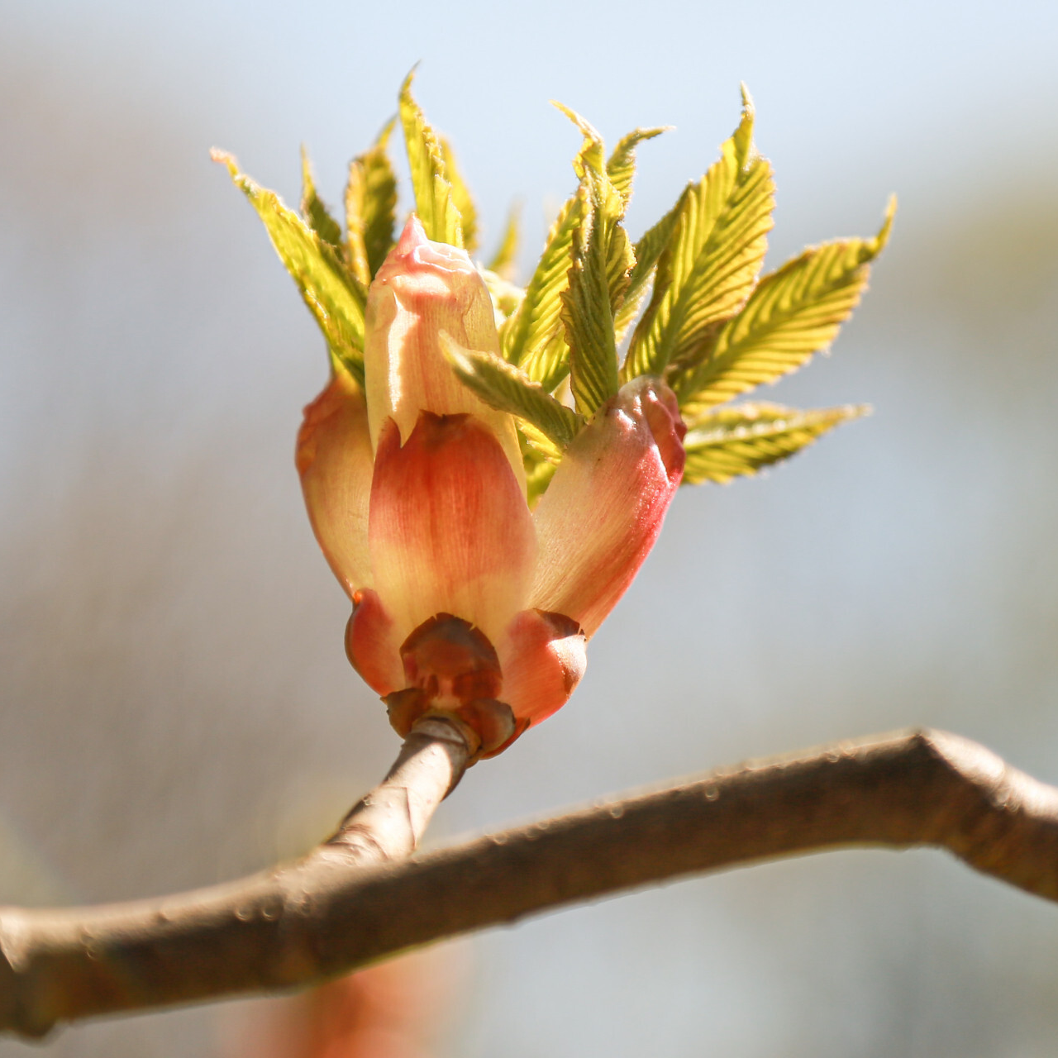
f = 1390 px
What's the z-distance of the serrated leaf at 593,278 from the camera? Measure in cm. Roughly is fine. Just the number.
8
